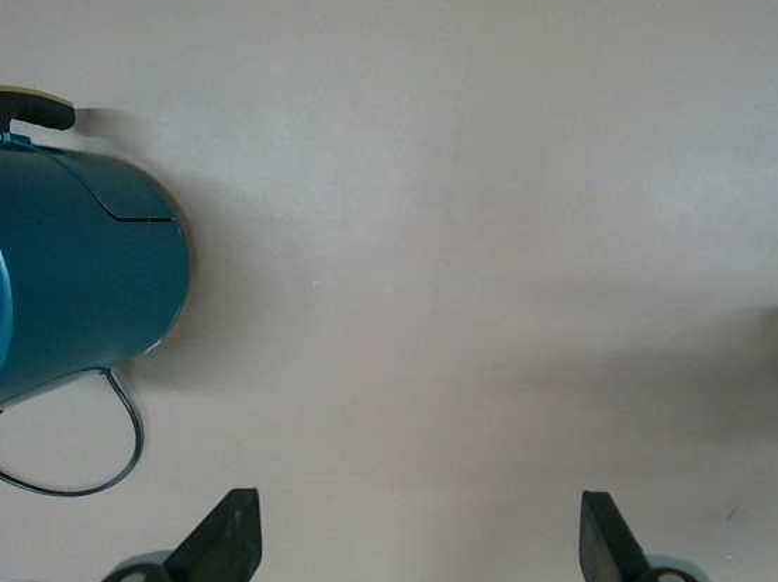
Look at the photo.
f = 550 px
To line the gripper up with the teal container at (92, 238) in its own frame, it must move 10 cm up.
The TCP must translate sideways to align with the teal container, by 28 cm left.
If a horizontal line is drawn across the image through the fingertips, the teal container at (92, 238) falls above it.
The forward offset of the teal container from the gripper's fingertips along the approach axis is 28 cm.
